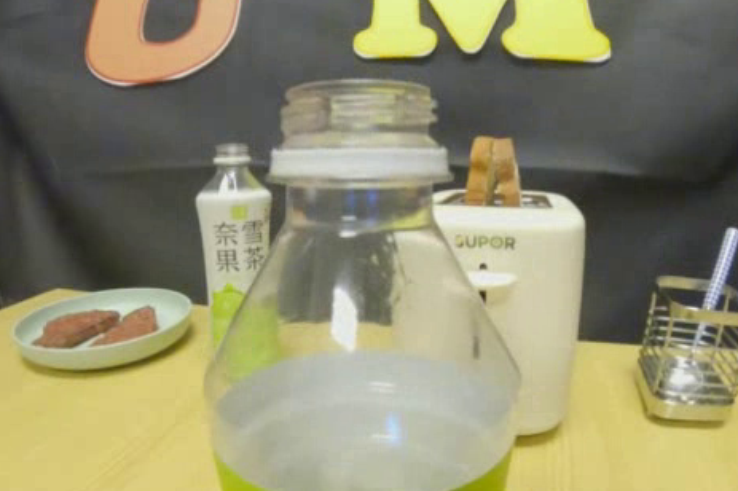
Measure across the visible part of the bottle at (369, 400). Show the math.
Real size ≈ 6.1 cm
Edges: (208, 400), (515, 400)
Apparent size = 515 − 208 = 307 px
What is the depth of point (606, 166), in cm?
54.7
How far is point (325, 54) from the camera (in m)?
0.588
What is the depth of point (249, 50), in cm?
60.4
